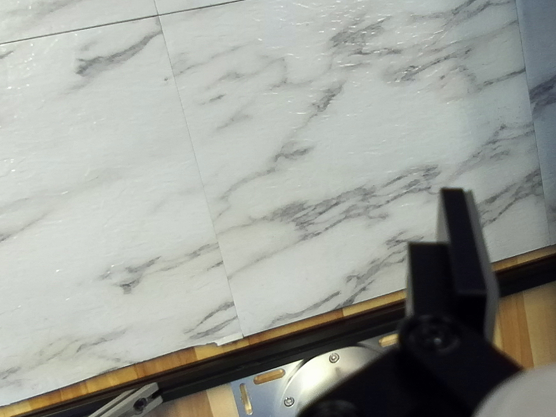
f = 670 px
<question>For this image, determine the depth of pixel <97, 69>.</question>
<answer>537 millimetres</answer>
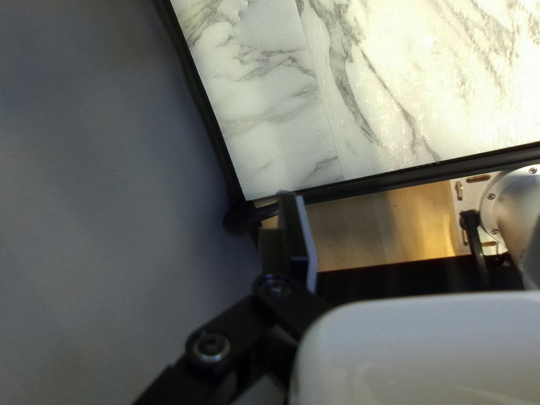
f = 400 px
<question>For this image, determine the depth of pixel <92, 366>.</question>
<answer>348 millimetres</answer>
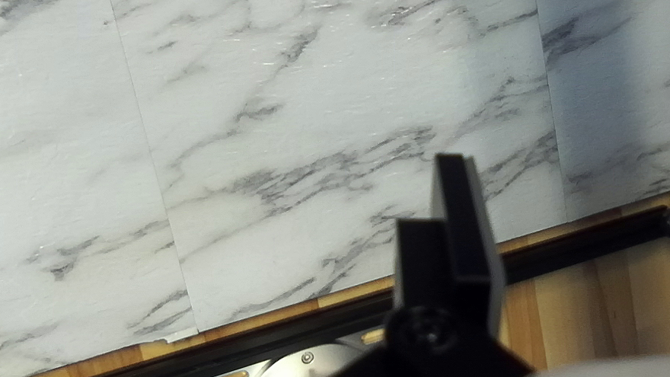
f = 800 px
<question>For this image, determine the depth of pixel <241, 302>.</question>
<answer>590 millimetres</answer>
